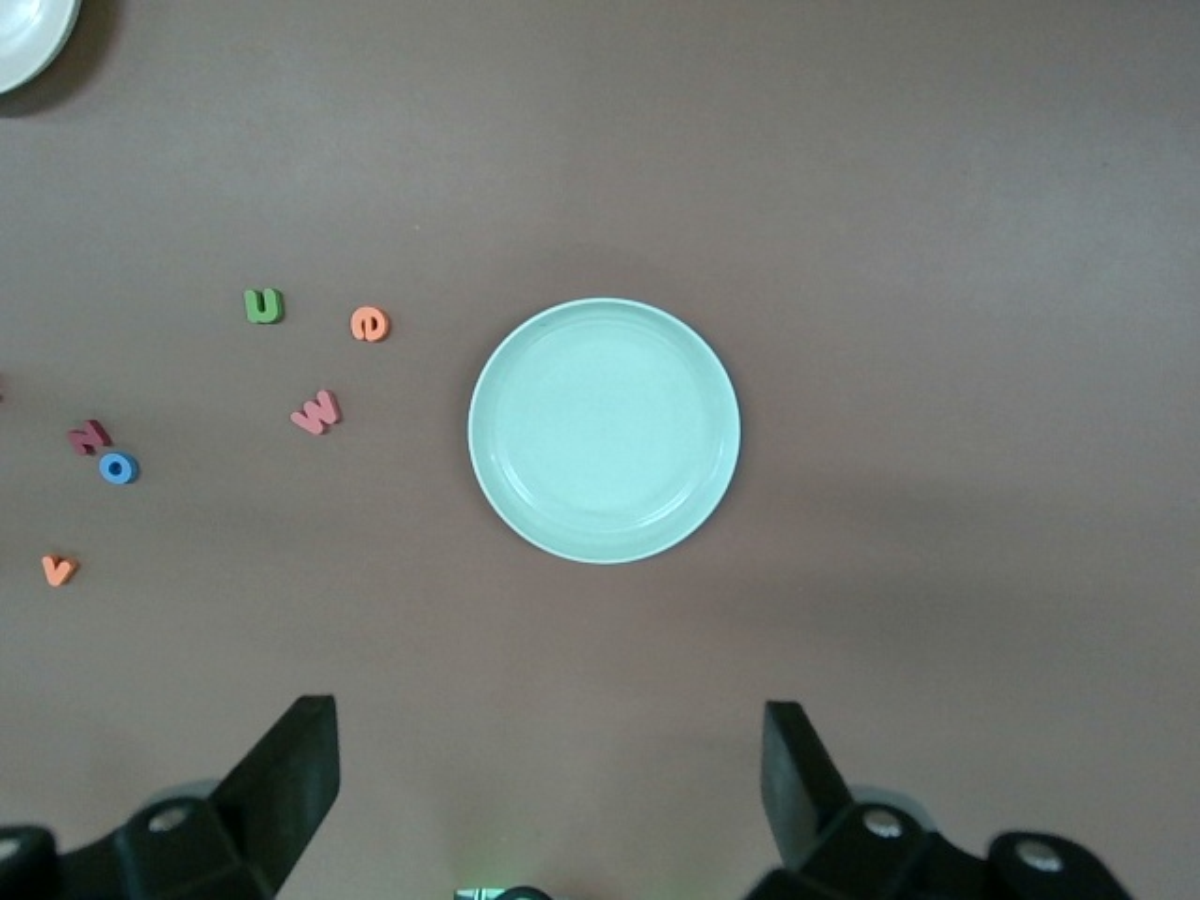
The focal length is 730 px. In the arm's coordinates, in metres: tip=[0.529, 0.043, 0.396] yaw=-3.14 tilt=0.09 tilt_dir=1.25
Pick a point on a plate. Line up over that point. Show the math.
Plate: pixel (602, 422)
Where the gripper would land: (600, 426)
Gap right in the picture ≈ 0.002 m
Gap up in the picture ≈ 0.003 m
Picture right, in the arm's axes = (cos(yaw), sin(yaw)) = (cos(-3.14), sin(-3.14)) = (-1.000, -0.002)
Picture up, in the arm's axes = (-sin(yaw), cos(yaw)) = (0.002, -1.000)
Move = gap right × picture right + gap up × picture up = 0.002 × (-1.000, -0.002) + 0.003 × (0.002, -1.000) = (-0.002, -0.003) m
Target = tip + move = (0.529, 0.043) + (-0.002, -0.003) = (0.527, 0.040) m
Distance to move = √((-0.002)² + (-0.003)²) = 0.004 m
Lined up before the move (within 0.02 m)? 0.004 < 0.02, so yes
